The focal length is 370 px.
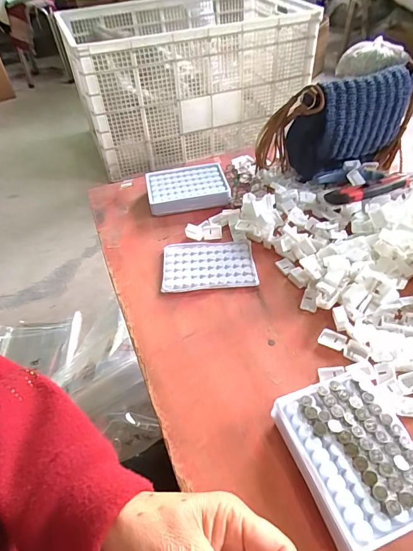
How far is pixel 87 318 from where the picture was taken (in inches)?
45.49

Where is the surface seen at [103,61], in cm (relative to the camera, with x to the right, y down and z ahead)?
(-38.0, -78.7, 145.4)

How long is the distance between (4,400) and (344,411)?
27.8 cm

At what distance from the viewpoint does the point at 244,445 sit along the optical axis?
33.9cm

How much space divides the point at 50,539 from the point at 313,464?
199 mm

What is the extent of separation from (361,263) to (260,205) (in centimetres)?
18.0

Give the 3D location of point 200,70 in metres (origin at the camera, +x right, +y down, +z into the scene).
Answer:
(-0.025, -0.847, 1.622)

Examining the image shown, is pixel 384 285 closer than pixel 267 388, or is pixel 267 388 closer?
pixel 267 388

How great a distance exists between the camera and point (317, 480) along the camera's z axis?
0.288 metres

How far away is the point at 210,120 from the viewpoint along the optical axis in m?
1.718

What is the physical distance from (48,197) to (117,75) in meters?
0.585

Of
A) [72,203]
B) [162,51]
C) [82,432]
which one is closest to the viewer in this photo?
[82,432]

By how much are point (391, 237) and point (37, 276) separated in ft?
3.942

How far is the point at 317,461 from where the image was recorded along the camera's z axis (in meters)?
0.298

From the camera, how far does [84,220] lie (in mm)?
1561

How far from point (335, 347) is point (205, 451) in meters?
0.181

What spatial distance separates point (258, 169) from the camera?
2.194ft

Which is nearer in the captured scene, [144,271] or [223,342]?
[223,342]

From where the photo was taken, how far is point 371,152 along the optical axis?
627 mm

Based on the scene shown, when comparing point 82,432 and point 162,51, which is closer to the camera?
point 82,432

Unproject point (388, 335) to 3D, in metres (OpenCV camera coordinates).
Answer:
(0.201, 0.067, 0.405)

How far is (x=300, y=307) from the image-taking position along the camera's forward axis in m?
0.456

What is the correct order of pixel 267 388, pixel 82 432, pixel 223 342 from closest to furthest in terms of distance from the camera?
pixel 82 432 < pixel 267 388 < pixel 223 342
